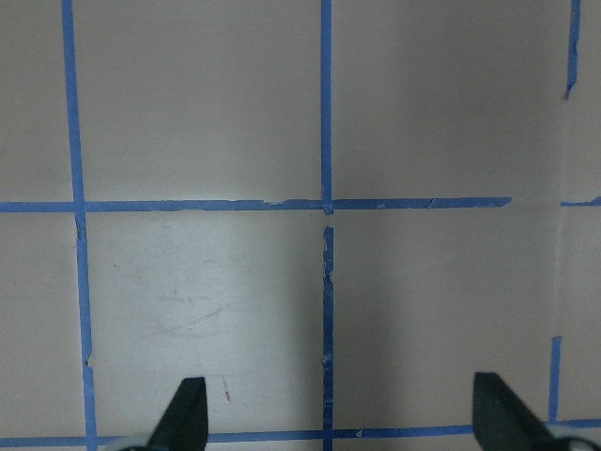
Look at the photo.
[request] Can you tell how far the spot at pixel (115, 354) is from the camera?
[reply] About 0.442 meters from the camera.
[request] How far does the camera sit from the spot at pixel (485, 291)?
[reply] The depth is 0.454 meters.
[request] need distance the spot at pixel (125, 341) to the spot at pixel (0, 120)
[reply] Straight line: 0.239 meters.
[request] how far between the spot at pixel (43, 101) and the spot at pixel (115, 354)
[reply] Somewhere around 0.253 meters.
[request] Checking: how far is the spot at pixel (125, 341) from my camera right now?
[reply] The depth is 0.441 meters.
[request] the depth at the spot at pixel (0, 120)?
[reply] Somewhere near 0.404 meters.
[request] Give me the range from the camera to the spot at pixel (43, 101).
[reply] Approximately 0.404 meters.
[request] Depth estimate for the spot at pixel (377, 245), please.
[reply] 0.441 meters, roughly.
